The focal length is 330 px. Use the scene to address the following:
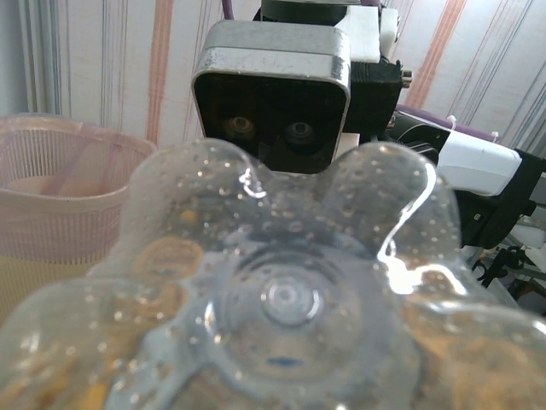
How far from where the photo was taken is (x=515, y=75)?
2.054 ft

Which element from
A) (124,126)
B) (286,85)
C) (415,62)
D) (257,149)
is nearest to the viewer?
(286,85)

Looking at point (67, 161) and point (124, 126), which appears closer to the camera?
point (67, 161)

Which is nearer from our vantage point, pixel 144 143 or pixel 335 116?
pixel 335 116

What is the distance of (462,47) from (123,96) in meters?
0.69

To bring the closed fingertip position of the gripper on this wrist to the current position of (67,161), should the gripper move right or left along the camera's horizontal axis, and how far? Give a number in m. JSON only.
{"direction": "left", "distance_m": 0.357}

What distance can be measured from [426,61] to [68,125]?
2.165ft

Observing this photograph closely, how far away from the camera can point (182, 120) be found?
73.0 cm

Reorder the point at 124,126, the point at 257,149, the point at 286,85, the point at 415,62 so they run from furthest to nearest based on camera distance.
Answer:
the point at 124,126 > the point at 415,62 > the point at 257,149 > the point at 286,85

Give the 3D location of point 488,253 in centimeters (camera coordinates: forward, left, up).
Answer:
(88.1, -58.5, -13.5)

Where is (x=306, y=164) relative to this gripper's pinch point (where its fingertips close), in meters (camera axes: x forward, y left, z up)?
(0.025, -0.012, 0.048)

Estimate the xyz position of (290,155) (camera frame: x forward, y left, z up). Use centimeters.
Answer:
(11.5, -0.7, 1.7)

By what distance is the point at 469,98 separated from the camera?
652 mm

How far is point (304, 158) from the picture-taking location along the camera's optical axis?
0.12 metres

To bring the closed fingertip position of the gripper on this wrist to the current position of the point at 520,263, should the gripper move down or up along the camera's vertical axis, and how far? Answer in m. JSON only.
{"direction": "down", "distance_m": 0.116}

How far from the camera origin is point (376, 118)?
4.08 inches

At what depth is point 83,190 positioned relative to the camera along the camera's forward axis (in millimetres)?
606

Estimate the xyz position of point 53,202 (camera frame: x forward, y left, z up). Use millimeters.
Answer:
(364, 239, 0)

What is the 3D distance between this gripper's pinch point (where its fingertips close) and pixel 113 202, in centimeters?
36.3

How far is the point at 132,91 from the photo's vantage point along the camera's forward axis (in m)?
0.71

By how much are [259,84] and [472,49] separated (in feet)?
2.29

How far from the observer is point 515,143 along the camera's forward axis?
67.7 centimetres

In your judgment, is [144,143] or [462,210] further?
[144,143]

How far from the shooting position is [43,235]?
0.39 metres

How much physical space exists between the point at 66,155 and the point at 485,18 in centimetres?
78.6

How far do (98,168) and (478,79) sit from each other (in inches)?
28.82

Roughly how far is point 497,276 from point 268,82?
3.184 ft
